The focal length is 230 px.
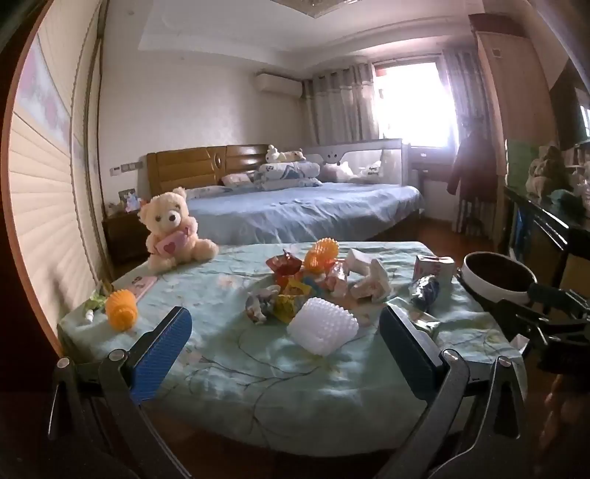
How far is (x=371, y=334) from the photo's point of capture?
28.4cm

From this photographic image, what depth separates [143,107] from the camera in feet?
6.312

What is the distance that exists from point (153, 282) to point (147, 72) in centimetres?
286.0

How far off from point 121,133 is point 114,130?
0.108 m

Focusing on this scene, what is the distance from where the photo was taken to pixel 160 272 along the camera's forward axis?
0.531 meters

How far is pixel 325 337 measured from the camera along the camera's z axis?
0.249 meters

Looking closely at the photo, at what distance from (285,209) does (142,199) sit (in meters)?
2.072

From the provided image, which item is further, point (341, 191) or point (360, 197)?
point (341, 191)

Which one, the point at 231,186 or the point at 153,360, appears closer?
the point at 153,360

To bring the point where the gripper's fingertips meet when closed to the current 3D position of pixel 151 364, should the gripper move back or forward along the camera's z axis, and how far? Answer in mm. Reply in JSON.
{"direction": "back", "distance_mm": 64}

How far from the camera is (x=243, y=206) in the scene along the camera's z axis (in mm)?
1038

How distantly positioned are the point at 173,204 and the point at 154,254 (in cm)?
13.8

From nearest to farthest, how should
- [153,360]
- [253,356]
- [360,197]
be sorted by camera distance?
[153,360] → [253,356] → [360,197]

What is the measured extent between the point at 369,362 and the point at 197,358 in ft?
0.725

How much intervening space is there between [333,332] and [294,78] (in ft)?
12.909

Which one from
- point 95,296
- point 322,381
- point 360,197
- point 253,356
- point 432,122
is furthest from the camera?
point 432,122

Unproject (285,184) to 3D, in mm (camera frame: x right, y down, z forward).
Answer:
(8, -529, 2052)

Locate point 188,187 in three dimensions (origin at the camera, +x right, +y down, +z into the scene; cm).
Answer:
(-110.7, -63.0, 241.6)

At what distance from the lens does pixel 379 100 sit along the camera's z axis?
96.87 inches

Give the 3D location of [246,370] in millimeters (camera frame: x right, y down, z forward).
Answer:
(-46, 156, 243)

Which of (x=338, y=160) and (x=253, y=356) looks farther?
(x=338, y=160)

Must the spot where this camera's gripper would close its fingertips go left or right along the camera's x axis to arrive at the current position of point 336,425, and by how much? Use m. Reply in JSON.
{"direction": "right", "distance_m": 0.052}

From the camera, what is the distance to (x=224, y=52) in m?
2.045

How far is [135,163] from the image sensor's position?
203.0cm

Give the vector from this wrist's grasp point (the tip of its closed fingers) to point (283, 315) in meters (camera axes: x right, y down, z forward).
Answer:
(-0.002, 0.075, 0.201)

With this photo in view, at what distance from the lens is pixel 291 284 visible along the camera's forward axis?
1.219 ft

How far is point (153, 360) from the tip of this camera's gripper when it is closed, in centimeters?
8.1
